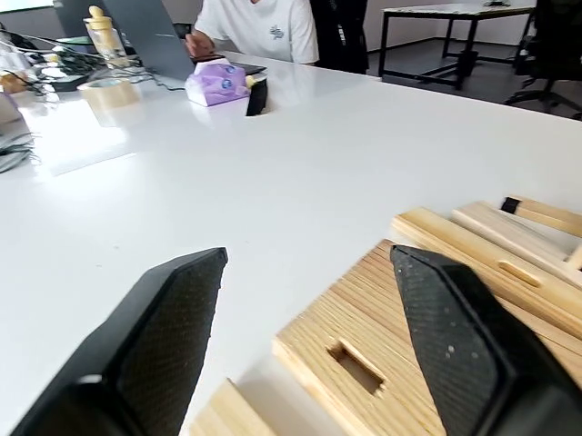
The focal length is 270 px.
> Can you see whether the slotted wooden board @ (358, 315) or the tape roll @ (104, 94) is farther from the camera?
the tape roll
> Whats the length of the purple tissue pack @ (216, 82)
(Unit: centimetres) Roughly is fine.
14 cm
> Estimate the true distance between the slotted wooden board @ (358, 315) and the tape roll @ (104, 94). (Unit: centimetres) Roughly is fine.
76 cm
